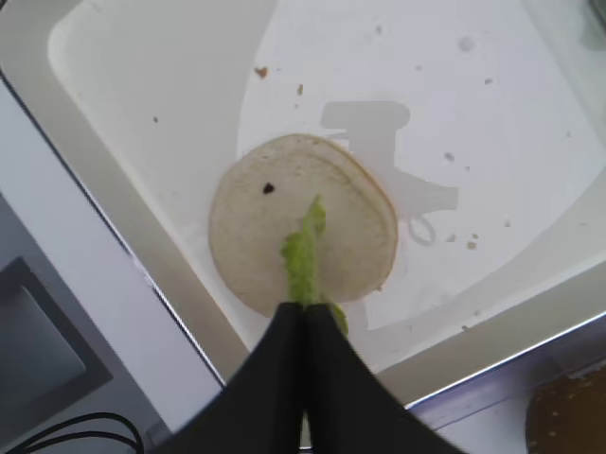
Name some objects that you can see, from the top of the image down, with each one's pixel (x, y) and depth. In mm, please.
- white plastic tray: [490, 161]; 213 mm
- round flour tortilla: [263, 199]; 216 mm
- gray metal device: [56, 365]; 427 mm
- brown object: [567, 415]; 187 mm

